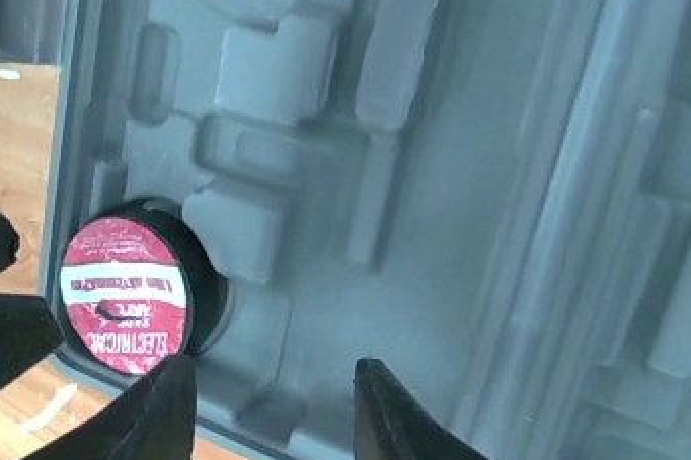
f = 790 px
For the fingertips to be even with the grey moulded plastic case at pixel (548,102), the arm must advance 42 millimeters.
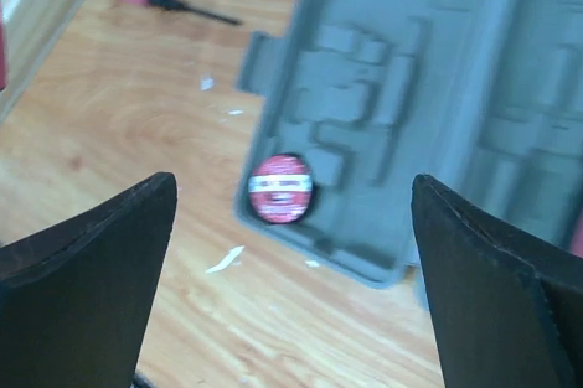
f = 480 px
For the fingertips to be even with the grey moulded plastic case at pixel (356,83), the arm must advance 123 millimeters.
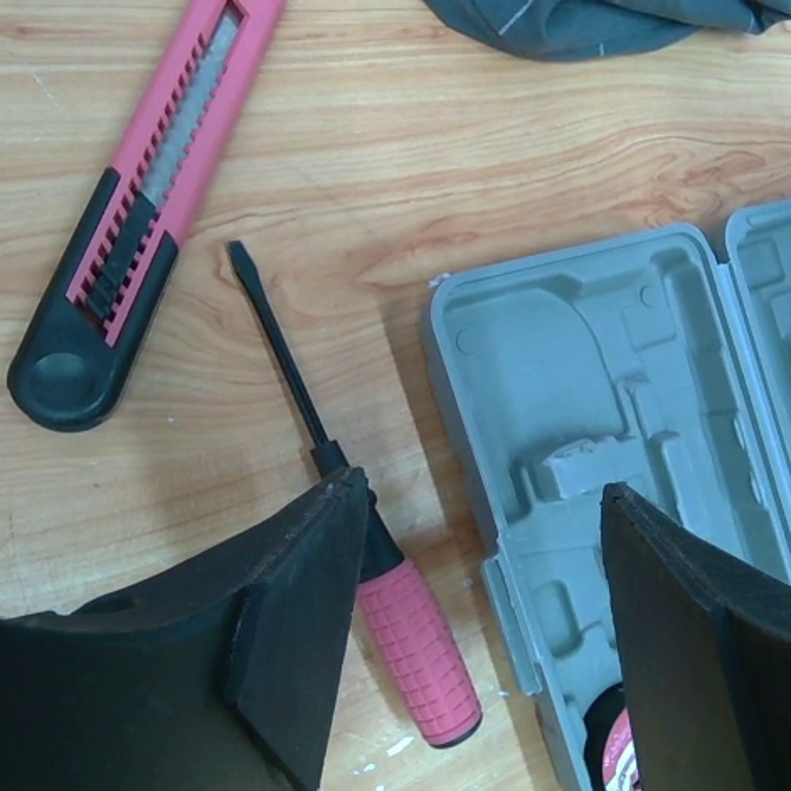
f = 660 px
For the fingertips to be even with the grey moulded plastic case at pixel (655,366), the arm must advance 97 millimeters.
